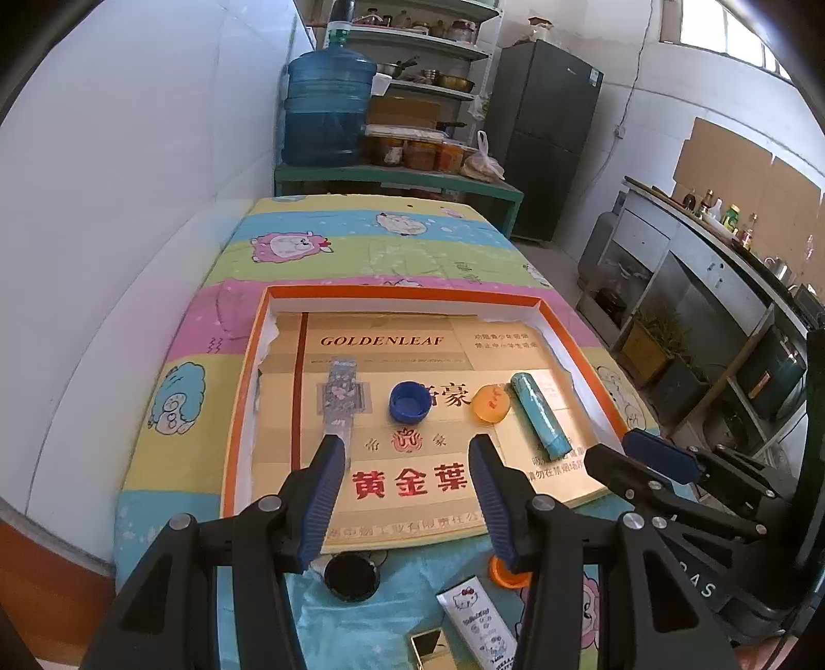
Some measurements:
Of the orange cap seen at (x=491, y=405) and the black lid, the camera is closer to the black lid.
The 3D distance between the cartoon-print cloth seen at (x=361, y=243) and the blue cap seen at (x=410, y=402) comes to 0.296 meters.
The estimated depth of the white cartoon-print tube from the camera is 0.126 meters.
Edge to edge, the blue cap seen at (x=410, y=402) spans 0.032 meters.
The white cartoon-print tube seen at (x=477, y=626) lies at a distance from the black lid seen at (x=352, y=575) of about 0.077 meters.
A string stretched from the teal lighter seen at (x=539, y=415) to the orange cap seen at (x=491, y=405) would measure 0.044 meters.
